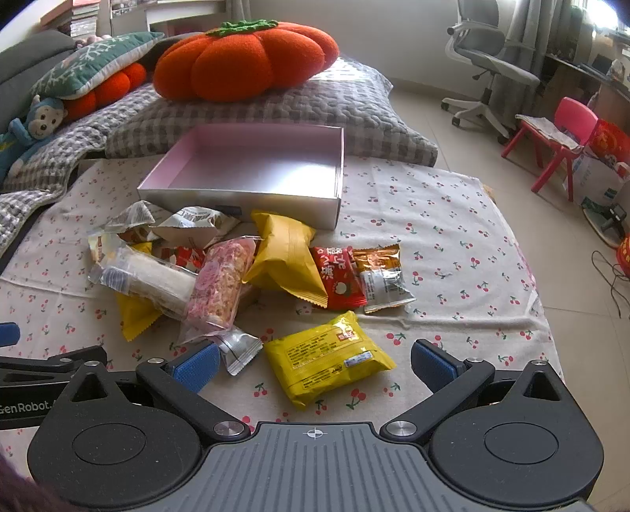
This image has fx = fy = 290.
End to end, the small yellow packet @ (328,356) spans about 80 millimetres.
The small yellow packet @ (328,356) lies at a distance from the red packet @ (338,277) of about 76 millimetres.
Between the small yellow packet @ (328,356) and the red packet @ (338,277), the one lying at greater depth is the red packet.
